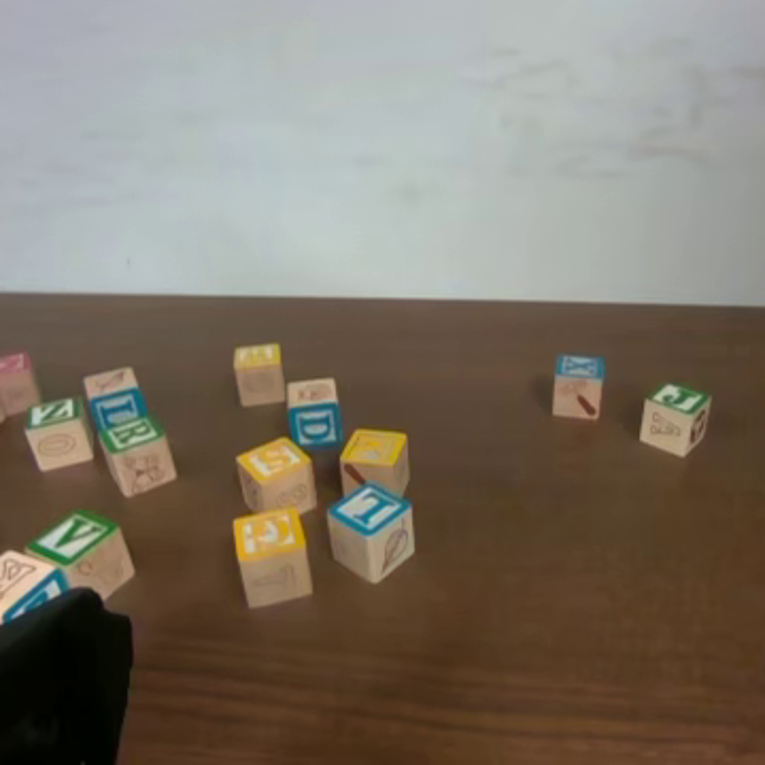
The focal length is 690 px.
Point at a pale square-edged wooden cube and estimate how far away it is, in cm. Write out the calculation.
Pixel: (270, 540)
Edge pixels: (264, 512), (281, 599)
Size in pixels = sqrt((281 - 264)^2 + (599 - 512)^2) = 89 px
Actual size: about 4.1 cm
Distance from the camera = focal length * actual size / size in pixels = 690 * 4.1 / 89 = 31.8 cm
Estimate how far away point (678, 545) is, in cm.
35.3
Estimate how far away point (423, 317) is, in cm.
60.2
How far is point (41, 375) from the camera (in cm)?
52.1
